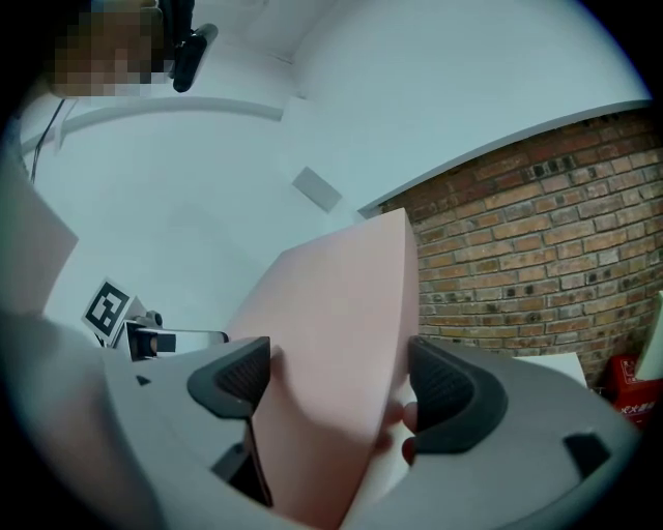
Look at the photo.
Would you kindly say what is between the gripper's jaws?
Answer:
A flat-sided, pale pink box-like object is between the jaws.
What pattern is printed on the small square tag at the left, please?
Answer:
It has a black-and-white blocky pattern, like a fiducial marker.
Estimate the extra distance from the camera to the spot at x=411, y=165 compared with the spot at x=333, y=320. Measure in m. A rough figure will do.
Answer:
around 0.40 metres
I'd like to know the distance between the spot at x=411, y=165 and the spot at x=333, y=320. Measure in m. A rough figure will do.
Answer:
around 0.63 metres
Is the spot at x=256, y=173 in front of the spot at x=315, y=363, as seen from the camera? (yes/no)
Answer:
no
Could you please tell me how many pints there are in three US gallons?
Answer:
There are 24 US pints in three US gallons.
From this vantage point, how far off is the spot at x=374, y=171? Measure in m. A rough figure will do.
Answer:
around 0.60 metres
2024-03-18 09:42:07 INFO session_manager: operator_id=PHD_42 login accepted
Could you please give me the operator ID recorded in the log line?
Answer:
The operator ID is PHD_42.
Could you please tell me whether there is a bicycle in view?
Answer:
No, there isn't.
